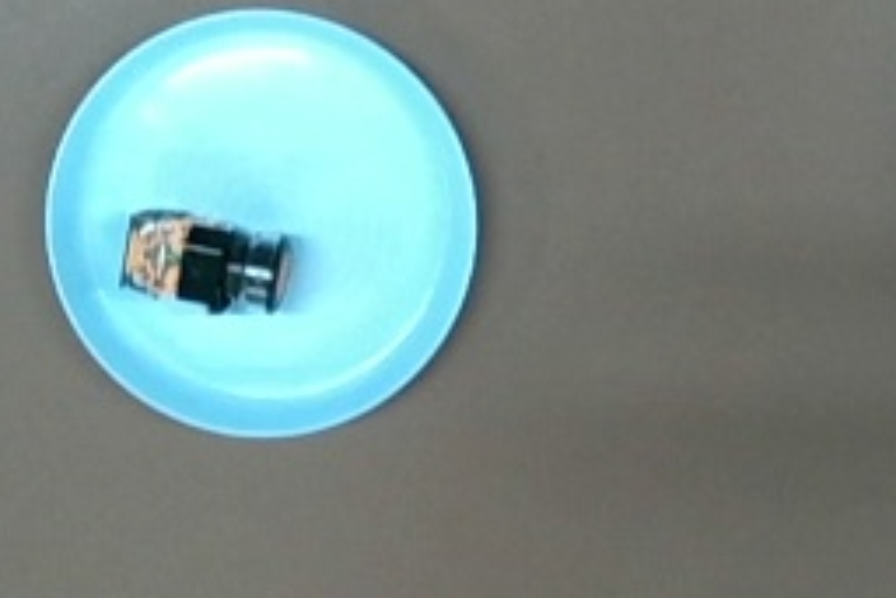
will need to grip the blue plate, how wide is it
I need it in millimeters. Number only.
=> 186
What's the range from the camera to the blue plate (millimeters)? Number only.
=> 599
